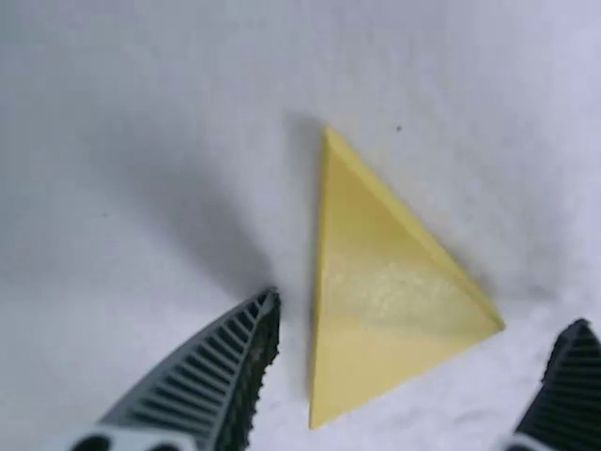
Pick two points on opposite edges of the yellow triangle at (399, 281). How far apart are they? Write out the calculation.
Actual size ≈ 4.3 cm
Edge pixels: (314, 277), (479, 285)
Size in pixels = √((479 − 314)² + (285 − 277)²) = 165 px
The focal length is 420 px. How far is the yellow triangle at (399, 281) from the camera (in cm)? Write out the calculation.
Depth = focal length × actual size / size in pixels = 420 × 4.3 / 165 = 10.9 cm
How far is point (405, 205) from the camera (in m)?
0.100
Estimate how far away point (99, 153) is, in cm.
9.6
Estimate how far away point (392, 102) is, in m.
0.088
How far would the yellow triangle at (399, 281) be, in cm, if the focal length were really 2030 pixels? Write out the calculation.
Depth = focal length × actual size / size in pixels = 2030 × 4.3 / 165 = 52.9 cm
